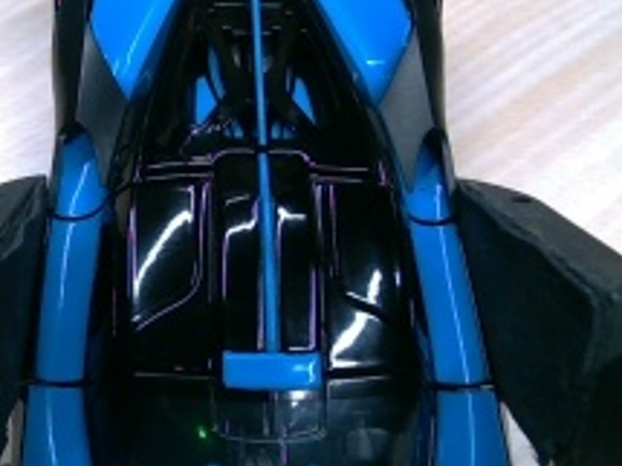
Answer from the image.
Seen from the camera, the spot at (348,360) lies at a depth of 0.080 m.
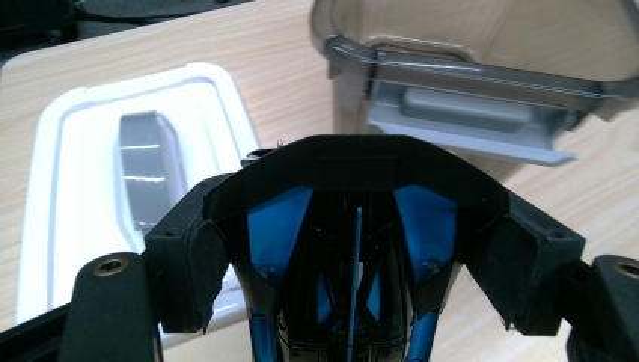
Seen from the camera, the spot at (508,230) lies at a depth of 0.075 m.
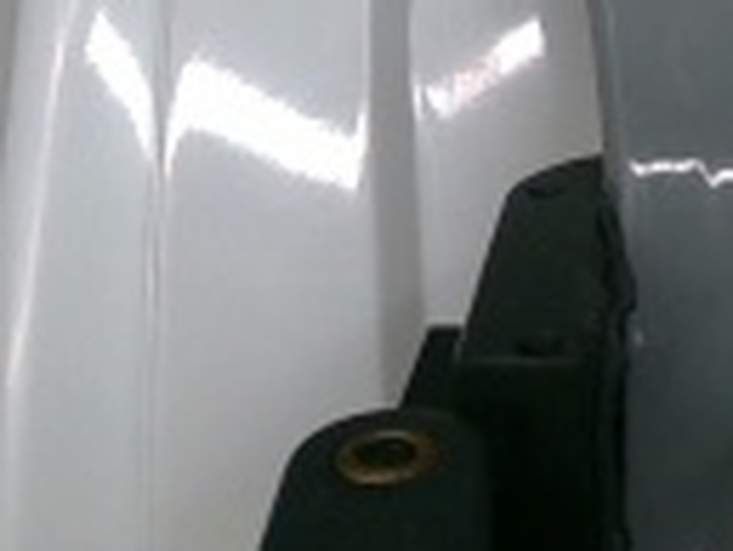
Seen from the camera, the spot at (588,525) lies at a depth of 0.080 m.
